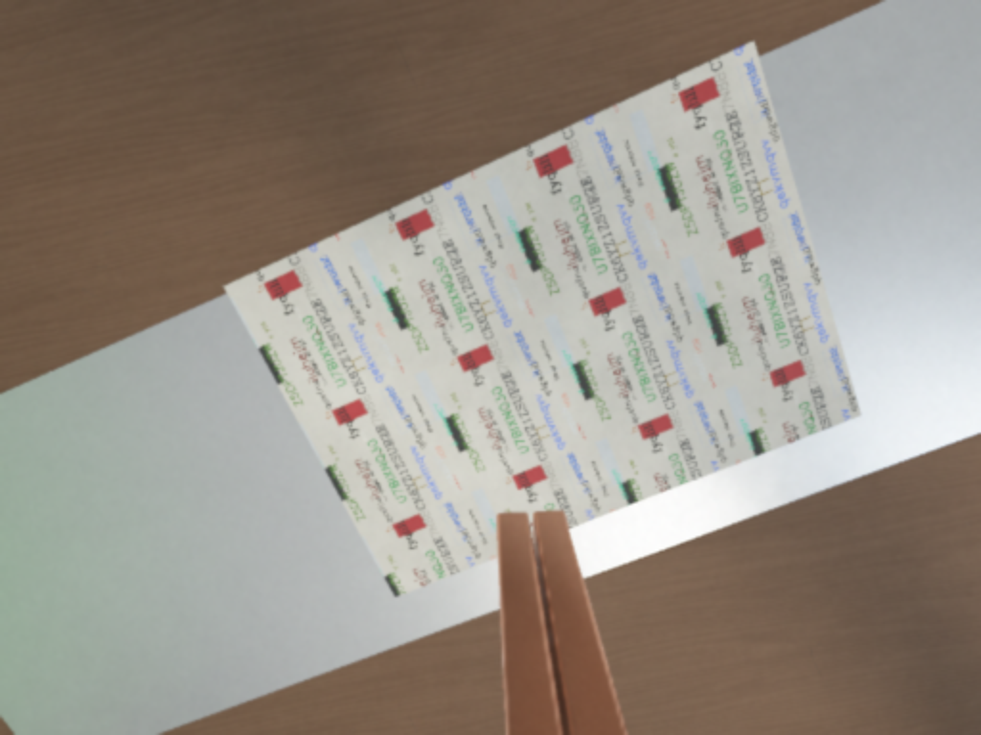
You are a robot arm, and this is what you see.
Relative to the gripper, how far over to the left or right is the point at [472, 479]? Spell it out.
left by twenty millimetres
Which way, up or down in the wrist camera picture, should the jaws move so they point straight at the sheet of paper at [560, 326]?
up
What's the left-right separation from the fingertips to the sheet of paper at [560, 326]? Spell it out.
right by thirty millimetres
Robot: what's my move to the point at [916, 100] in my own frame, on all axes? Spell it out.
right by two hundred five millimetres / up by one hundred forty-six millimetres / forward by one hundred sixty millimetres
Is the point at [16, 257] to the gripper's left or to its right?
left
